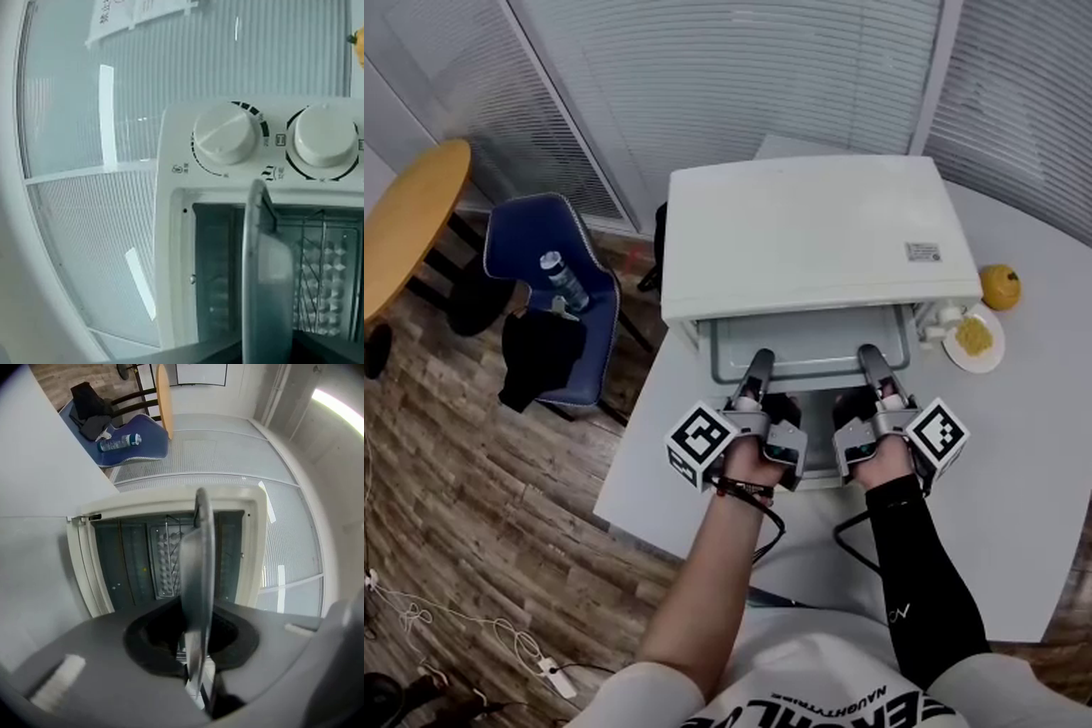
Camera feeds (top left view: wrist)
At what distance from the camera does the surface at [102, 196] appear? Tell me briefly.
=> The range from the camera to the surface at [102, 196] is 0.961 m.
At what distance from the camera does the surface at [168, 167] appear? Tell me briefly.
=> The range from the camera to the surface at [168, 167] is 0.154 m.
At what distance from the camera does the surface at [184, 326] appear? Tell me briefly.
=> The range from the camera to the surface at [184, 326] is 0.133 m.
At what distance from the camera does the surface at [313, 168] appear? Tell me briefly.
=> The range from the camera to the surface at [313, 168] is 0.107 m.
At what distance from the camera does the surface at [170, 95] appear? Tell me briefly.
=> The range from the camera to the surface at [170, 95] is 0.730 m.
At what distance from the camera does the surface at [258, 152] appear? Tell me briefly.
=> The range from the camera to the surface at [258, 152] is 0.126 m.
